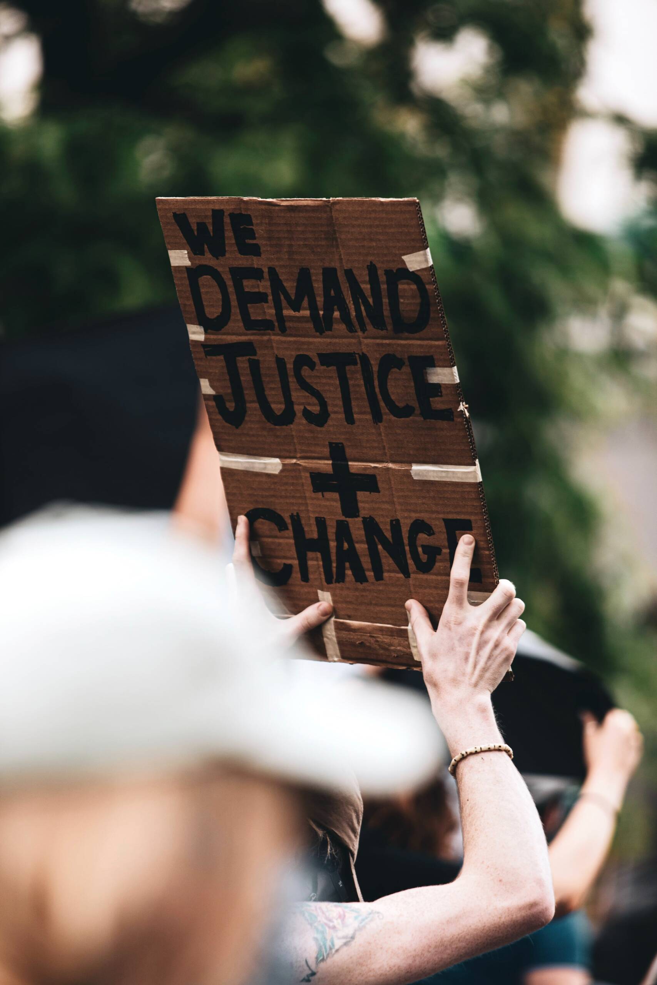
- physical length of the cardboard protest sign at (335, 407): 1.6ft
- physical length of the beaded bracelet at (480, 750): 0.2ft
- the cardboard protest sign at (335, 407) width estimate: 0.8ft
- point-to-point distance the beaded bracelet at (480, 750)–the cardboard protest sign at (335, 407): 1.2ft
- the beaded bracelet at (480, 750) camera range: 4.5ft
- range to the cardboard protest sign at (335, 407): 4.8ft
